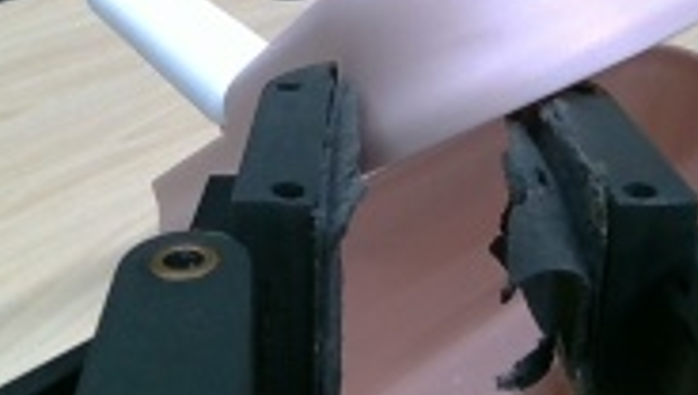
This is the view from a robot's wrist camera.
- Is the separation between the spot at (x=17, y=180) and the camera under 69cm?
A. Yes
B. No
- A. Yes
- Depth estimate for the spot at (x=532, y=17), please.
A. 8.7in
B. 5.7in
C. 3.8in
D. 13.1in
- C. 3.8in
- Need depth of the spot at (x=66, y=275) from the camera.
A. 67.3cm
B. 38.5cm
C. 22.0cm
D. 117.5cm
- B. 38.5cm
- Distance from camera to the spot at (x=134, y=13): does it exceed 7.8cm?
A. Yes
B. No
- A. Yes
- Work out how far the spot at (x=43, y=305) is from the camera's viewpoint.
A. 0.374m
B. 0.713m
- A. 0.374m
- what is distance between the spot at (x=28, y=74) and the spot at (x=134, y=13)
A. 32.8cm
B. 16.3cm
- A. 32.8cm
